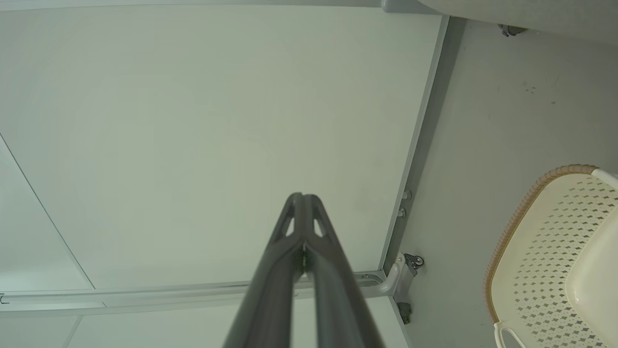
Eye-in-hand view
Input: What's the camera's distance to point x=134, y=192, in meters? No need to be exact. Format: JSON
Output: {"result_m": 0.82}
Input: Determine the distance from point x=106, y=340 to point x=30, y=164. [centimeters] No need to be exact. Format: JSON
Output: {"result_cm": 64}
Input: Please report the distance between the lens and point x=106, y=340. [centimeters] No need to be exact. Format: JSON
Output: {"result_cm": 88}
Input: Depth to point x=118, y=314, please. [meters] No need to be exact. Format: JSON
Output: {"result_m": 0.95}
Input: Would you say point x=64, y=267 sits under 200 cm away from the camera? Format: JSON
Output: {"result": true}
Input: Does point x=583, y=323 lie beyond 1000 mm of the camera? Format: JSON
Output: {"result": false}
